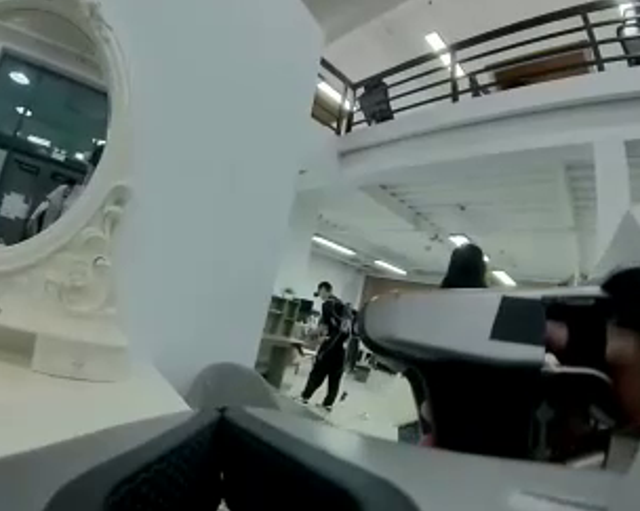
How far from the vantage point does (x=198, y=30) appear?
766 millimetres

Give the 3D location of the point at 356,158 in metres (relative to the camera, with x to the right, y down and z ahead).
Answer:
(0.449, -1.111, 3.685)

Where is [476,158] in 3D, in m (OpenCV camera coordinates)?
(1.343, -0.795, 2.645)

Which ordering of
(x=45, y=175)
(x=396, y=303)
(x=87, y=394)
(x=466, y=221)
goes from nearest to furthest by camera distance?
(x=396, y=303) → (x=87, y=394) → (x=45, y=175) → (x=466, y=221)

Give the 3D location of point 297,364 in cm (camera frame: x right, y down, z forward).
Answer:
(-30.5, 174.8, 496.0)

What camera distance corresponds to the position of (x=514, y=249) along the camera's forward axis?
560.5 cm

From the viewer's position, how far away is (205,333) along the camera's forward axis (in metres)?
0.825

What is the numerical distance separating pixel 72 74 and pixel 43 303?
0.547m

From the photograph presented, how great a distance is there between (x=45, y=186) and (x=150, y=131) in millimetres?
294

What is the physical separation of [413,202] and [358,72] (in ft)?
7.023

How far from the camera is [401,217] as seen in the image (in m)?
5.000

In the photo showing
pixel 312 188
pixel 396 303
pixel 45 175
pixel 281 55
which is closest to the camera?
pixel 396 303

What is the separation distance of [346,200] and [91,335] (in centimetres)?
463.7

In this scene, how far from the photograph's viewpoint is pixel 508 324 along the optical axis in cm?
11.3

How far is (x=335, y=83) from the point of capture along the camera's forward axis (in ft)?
13.049

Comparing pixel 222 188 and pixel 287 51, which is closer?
pixel 222 188

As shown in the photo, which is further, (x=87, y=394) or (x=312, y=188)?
(x=312, y=188)

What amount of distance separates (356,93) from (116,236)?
411.0cm

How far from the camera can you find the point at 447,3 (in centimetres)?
362.4

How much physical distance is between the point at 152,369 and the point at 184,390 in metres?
0.145

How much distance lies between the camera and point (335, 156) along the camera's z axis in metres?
3.856

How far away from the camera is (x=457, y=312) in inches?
4.96

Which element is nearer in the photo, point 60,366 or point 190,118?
point 60,366
